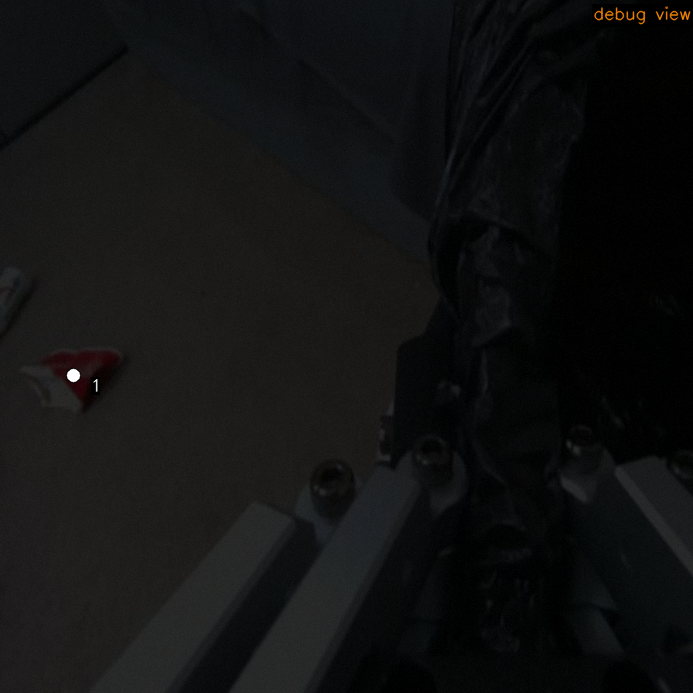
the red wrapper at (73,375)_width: 89 mm.
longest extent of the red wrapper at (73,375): 139 mm.
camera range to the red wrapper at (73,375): 737 mm.
